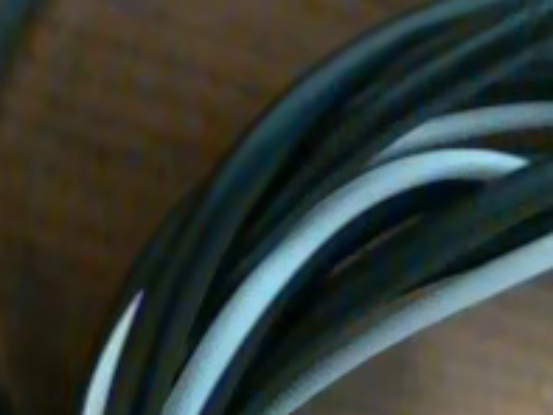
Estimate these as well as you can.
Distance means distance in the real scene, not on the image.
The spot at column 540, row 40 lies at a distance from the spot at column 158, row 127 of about 3.8cm.
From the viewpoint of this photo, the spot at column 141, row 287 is 9.2cm away.
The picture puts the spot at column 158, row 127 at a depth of 8.9cm.
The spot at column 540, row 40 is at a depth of 9.4cm.
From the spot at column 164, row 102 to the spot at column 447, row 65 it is 2.7cm.
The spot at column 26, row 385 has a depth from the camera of 9.1cm.
